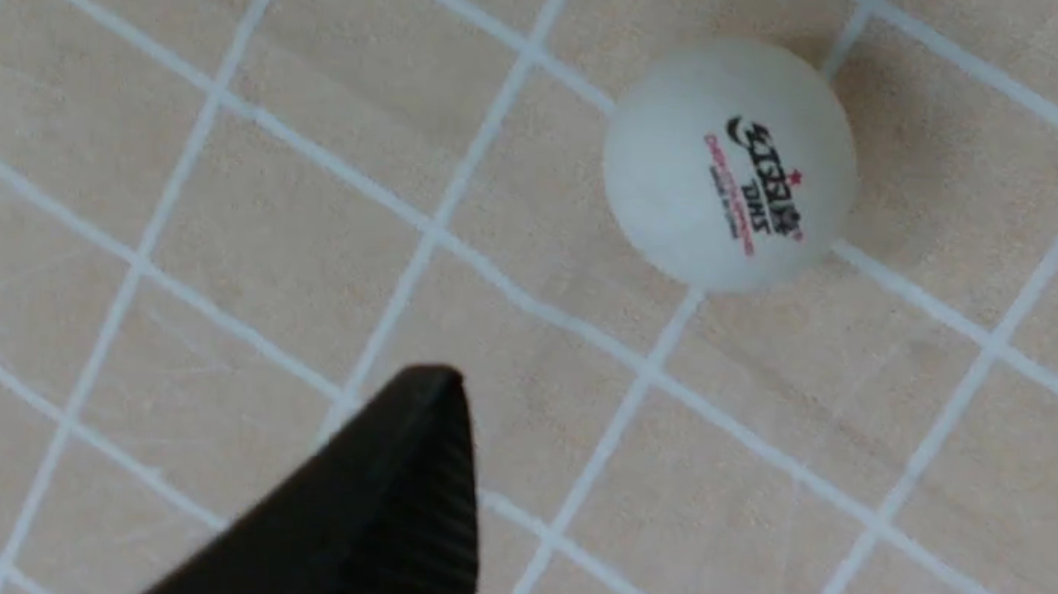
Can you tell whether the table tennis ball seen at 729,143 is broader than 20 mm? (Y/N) Y
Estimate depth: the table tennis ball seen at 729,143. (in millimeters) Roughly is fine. Looking through the camera, the table tennis ball seen at 729,143 is about 200 mm away.
